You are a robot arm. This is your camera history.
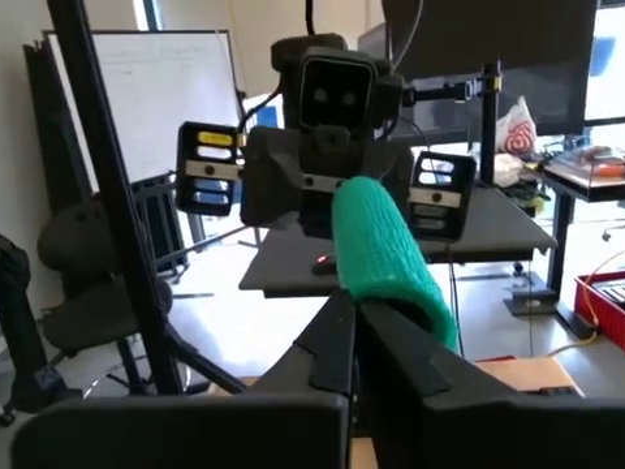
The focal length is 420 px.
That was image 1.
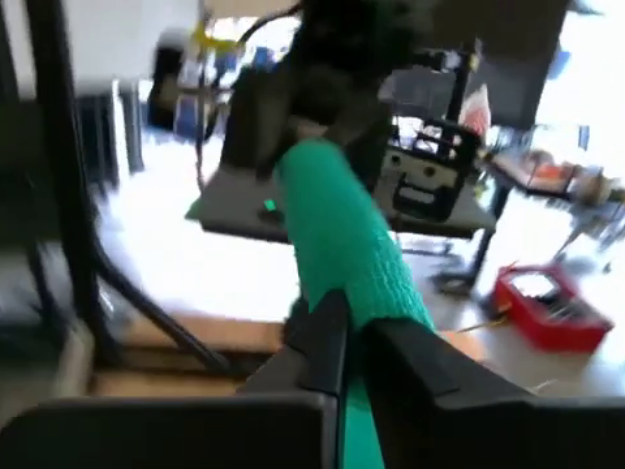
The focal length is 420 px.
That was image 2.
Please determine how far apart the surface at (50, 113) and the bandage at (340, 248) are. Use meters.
0.58
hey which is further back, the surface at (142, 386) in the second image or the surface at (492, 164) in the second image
surface at (492, 164) in the second image
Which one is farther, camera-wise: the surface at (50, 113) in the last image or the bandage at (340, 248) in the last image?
surface at (50, 113) in the last image
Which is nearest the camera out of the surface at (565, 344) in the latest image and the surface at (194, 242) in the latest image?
surface at (565, 344) in the latest image
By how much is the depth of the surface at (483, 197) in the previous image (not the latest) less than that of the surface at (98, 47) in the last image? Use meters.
1.20
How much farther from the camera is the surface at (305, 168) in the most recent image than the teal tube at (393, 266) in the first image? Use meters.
0.04
